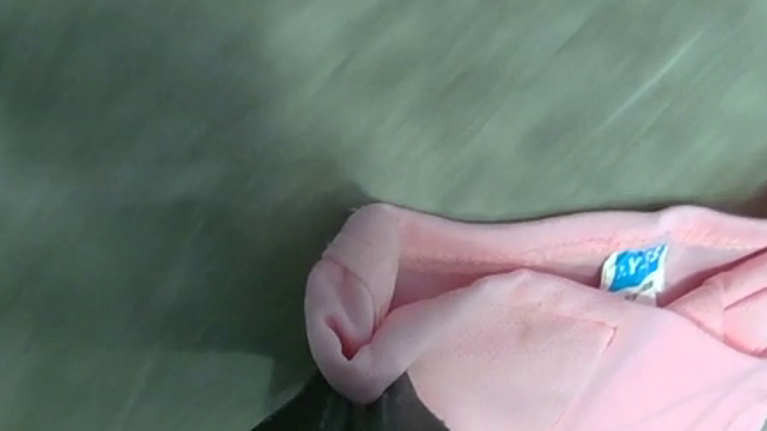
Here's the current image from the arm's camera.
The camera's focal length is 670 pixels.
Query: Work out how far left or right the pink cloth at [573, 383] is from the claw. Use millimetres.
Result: Right: 58 millimeters
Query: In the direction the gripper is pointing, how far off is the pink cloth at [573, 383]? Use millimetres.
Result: Roughly 20 millimeters
